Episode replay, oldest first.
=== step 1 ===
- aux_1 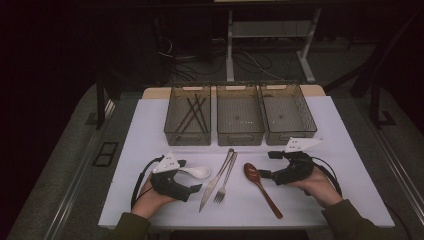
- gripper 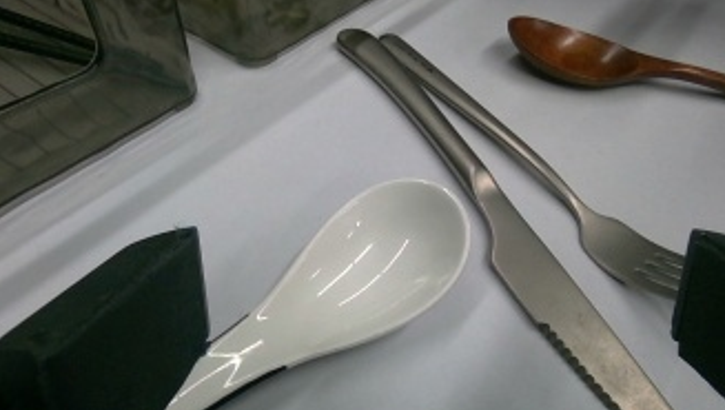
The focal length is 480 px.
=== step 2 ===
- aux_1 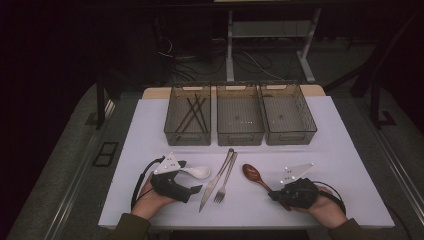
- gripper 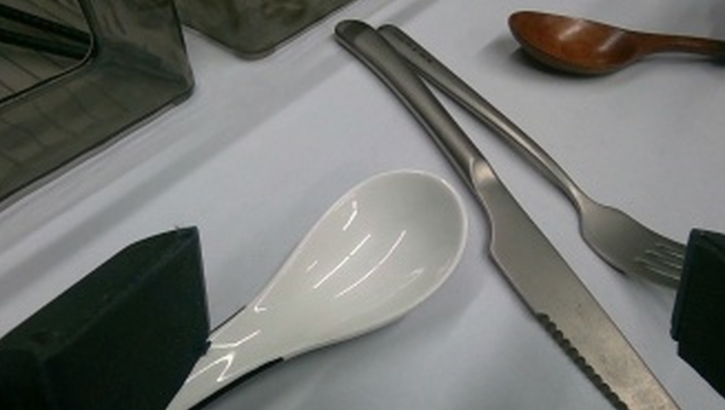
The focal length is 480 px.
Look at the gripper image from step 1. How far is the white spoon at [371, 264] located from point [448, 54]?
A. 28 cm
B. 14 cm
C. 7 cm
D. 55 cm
B.

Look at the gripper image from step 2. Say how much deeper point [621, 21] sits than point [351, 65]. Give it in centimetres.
4 cm.

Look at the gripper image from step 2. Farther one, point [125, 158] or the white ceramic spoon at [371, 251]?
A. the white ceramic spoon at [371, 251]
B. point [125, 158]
B.

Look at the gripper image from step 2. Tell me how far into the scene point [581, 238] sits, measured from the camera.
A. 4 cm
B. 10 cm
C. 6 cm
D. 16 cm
D.

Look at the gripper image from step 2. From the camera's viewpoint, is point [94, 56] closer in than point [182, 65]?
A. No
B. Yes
B.

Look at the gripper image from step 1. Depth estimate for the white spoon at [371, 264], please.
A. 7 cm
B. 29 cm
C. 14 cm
C.

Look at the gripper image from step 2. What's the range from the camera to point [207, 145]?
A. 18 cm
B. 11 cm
A.

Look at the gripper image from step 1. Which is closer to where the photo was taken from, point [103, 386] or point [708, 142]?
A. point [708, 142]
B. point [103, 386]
B.

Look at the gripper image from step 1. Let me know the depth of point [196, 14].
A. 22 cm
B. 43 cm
A.

